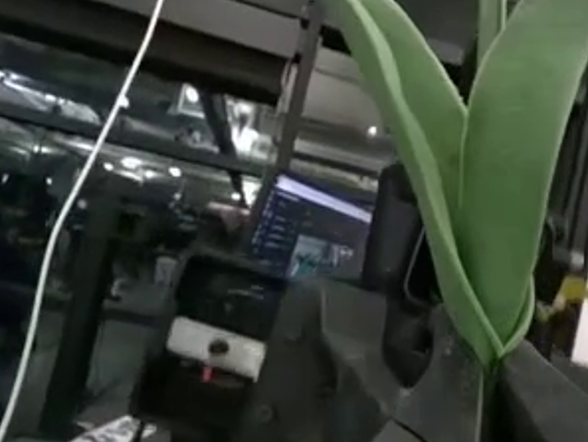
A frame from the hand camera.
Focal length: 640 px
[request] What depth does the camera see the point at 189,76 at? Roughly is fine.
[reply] The point at 189,76 sits 3.5 m from the camera.
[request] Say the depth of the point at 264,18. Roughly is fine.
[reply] In camera coordinates, the point at 264,18 has a depth of 3.4 m.
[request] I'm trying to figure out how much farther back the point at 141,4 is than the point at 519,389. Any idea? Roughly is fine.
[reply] In this image, the point at 141,4 is behind the point at 519,389 by roughly 3.3 m.
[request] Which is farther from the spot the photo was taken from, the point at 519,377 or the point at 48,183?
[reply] Between the point at 519,377 and the point at 48,183, the one lying at greater depth is the point at 48,183.
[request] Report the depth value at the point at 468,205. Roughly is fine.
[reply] As far as I can tell, the point at 468,205 is 0.1 m from the camera.
